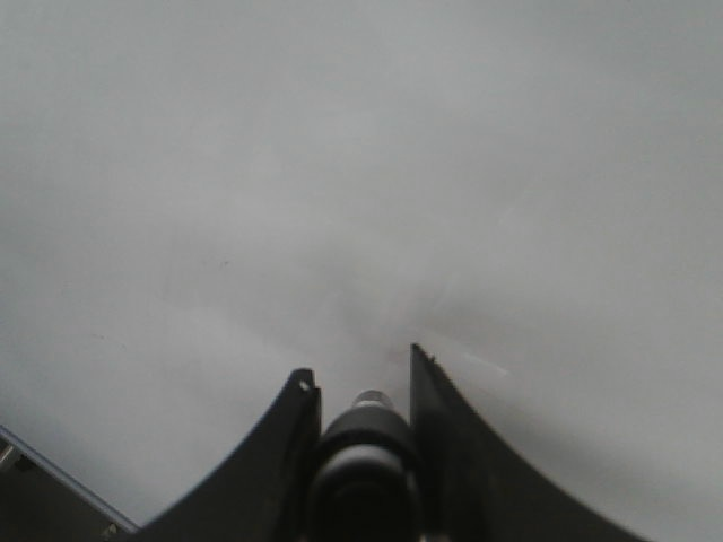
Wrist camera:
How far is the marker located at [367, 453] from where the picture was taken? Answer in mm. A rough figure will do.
About 83 mm
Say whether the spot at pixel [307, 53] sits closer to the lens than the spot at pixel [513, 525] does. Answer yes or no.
No
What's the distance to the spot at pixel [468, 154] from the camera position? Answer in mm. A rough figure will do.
About 206 mm
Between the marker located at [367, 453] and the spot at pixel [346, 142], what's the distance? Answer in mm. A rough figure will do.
About 159 mm
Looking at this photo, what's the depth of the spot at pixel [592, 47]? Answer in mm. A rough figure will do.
About 184 mm
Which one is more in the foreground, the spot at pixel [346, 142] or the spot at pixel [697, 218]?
The spot at pixel [697, 218]
